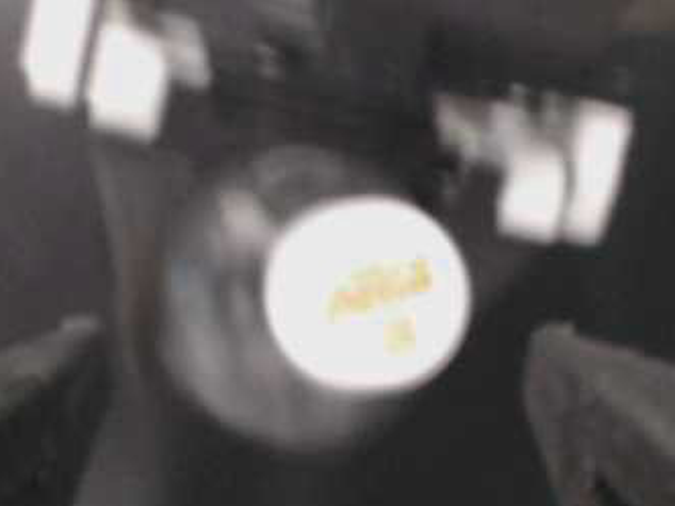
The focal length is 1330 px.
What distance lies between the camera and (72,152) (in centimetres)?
40.2

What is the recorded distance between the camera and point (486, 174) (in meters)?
0.350

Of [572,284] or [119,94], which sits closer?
[119,94]

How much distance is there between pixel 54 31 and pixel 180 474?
0.146 meters

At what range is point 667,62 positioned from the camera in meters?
0.432

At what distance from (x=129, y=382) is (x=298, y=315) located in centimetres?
19.0

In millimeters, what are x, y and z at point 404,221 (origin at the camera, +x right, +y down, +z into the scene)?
(11, -5, 222)

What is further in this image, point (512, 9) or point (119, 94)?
point (119, 94)

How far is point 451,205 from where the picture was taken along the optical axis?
35.6cm

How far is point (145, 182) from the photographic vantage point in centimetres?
36.9

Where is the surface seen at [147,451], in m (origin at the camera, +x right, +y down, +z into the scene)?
(-0.058, 0.060, 0.400)

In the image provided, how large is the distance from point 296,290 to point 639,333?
230mm

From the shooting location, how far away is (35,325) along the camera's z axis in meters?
0.397

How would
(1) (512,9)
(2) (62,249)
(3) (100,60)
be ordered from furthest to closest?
(2) (62,249), (3) (100,60), (1) (512,9)

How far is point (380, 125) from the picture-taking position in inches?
14.10

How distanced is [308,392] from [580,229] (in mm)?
97

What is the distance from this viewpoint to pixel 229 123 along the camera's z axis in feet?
1.186

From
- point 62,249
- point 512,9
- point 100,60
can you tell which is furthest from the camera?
point 62,249

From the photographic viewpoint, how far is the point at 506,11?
256 millimetres

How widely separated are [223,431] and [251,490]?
0.020 meters

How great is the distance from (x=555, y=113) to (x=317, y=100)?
63 mm

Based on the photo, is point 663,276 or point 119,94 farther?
point 663,276

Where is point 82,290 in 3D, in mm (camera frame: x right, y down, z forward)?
(-77, 11, 400)
